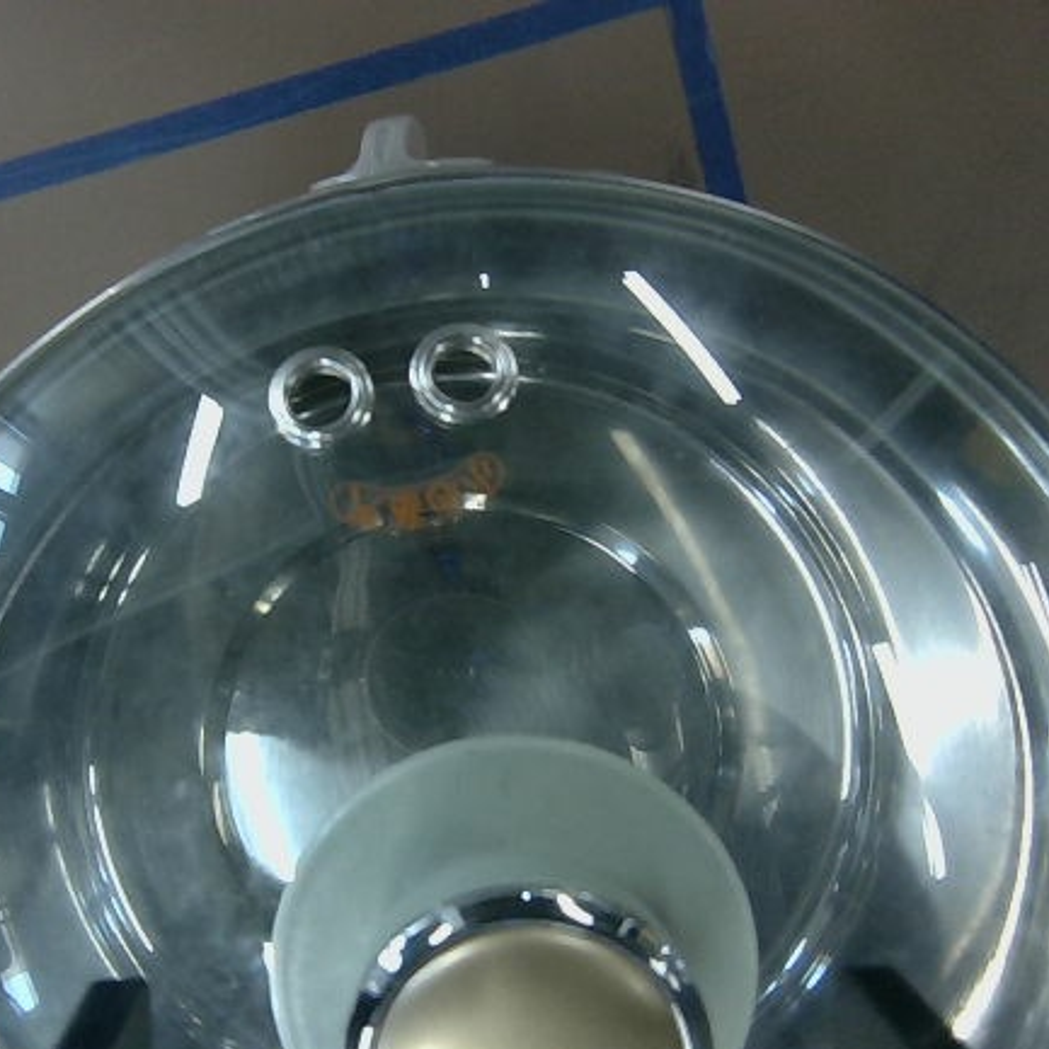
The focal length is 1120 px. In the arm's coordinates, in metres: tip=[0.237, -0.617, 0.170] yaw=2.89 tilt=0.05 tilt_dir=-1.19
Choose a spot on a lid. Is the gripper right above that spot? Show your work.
Lid: at (883, 648)
Where the gripper would land: (485, 994)
Gap right in the image ~ 0.086 m
Gap up in the image ~ 0.041 m
Image right, in the arm's axes = (cos(yaw), sin(yaw)) = (cos(2.89), sin(2.89)) = (-0.969, 0.249)
Image up, in the arm's axes = (-sin(yaw), cos(yaw)) = (-0.249, -0.969)
Move = gap right * image right + gap up * image up = 0.086 * (-0.969, 0.249) + 0.041 * (-0.249, -0.969) = (-0.094, -0.018) m
Goal = tip + move = (0.237, -0.617) + (-0.094, -0.018) = (0.143, -0.635) m
Distance to move = sqrt((-0.094)**2 + (-0.018)**2) = 0.096 m
Lined up (within 0.02 m)? 0.096 >= 0.02, so no
